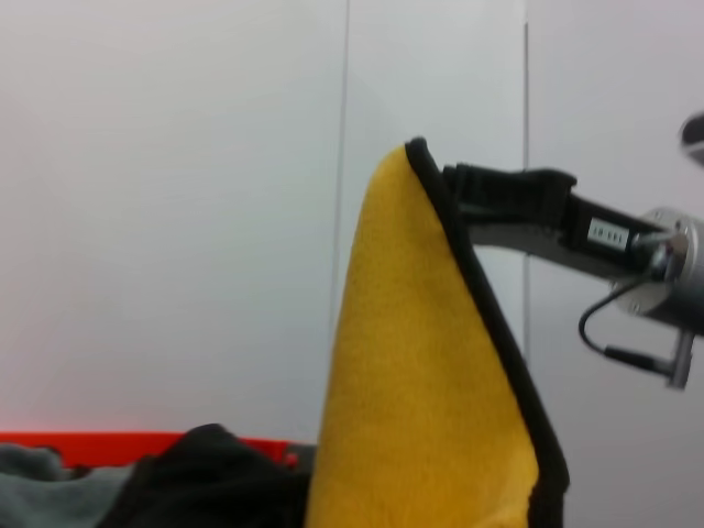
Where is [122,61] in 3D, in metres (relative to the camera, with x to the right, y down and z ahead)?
(-0.173, -0.161, 0.527)

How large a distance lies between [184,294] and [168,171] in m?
0.10

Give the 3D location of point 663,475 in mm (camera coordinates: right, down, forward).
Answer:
(378, 247, 801)

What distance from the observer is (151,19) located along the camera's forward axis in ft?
1.79

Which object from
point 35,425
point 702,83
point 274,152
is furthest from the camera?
point 702,83

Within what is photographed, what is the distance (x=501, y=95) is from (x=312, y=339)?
44.8 centimetres

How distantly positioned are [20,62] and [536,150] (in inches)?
26.00

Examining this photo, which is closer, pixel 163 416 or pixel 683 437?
pixel 163 416

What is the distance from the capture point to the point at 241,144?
595mm

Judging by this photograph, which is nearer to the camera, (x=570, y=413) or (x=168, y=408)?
(x=168, y=408)

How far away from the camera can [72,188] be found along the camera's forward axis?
493mm

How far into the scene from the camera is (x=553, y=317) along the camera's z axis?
0.88m

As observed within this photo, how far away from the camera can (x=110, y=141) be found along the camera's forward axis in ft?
1.69

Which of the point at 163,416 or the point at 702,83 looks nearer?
the point at 163,416

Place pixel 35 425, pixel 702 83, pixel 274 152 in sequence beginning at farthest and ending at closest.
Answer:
pixel 702 83 > pixel 274 152 > pixel 35 425

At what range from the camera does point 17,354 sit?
457 millimetres

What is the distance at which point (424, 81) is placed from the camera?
77.5cm

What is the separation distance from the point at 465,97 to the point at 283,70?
28.5 cm

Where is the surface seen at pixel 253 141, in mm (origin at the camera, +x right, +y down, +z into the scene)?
(-82, -114, 605)

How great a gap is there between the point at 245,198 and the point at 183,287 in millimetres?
101

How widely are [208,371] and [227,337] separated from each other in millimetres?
33

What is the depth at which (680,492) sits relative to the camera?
79.0cm

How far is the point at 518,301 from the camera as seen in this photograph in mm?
886
